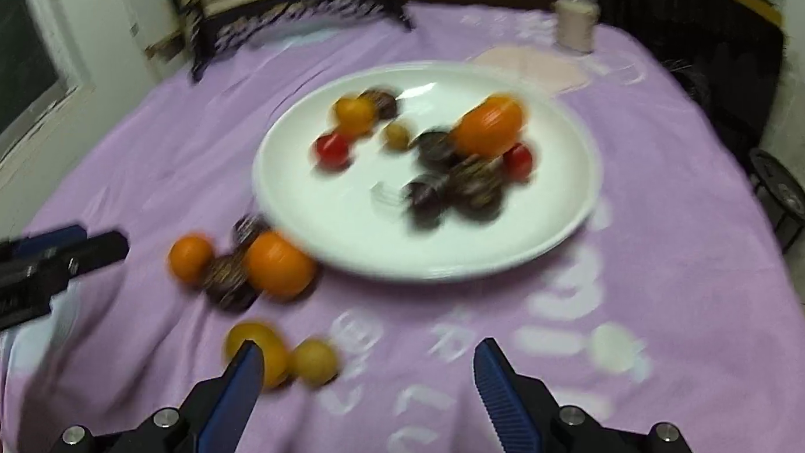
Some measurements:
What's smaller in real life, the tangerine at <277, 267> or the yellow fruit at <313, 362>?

the yellow fruit

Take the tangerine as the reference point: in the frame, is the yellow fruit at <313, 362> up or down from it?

down

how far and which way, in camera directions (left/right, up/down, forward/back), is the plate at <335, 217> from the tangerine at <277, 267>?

right 27 millimetres, up 32 millimetres, forward 53 millimetres

